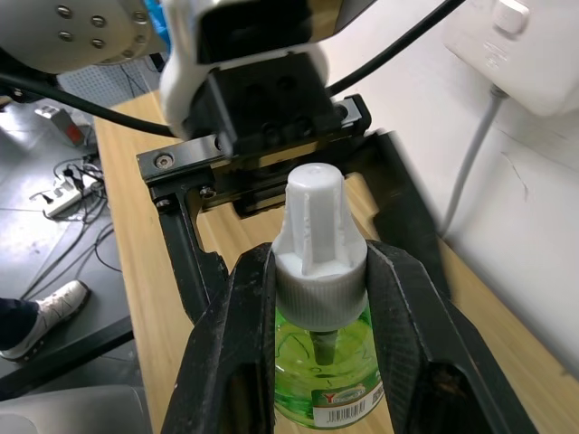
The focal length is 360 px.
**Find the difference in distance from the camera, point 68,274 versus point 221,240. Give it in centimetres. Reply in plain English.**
The camera's distance to point 68,274 is greater than its distance to point 221,240 by 80.7 cm.

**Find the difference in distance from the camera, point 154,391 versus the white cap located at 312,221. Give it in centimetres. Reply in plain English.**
The camera's distance to point 154,391 is greater than its distance to the white cap located at 312,221 by 18.6 cm.

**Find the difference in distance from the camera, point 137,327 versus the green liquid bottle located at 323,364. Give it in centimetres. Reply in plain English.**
The camera's distance to point 137,327 is greater than its distance to the green liquid bottle located at 323,364 by 19.9 cm.

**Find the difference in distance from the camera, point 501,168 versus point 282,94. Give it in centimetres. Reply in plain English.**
The camera's distance to point 501,168 is greater than its distance to point 282,94 by 14.3 cm.

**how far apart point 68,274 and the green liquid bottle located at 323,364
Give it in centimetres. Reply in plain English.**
In the real scene, point 68,274 and the green liquid bottle located at 323,364 are separated by 129.4 cm, point to point.

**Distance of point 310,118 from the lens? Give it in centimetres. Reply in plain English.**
Looking through the camera, point 310,118 is about 11.6 cm away.

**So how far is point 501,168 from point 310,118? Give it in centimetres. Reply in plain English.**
Point 501,168 and point 310,118 are 20.4 cm apart.

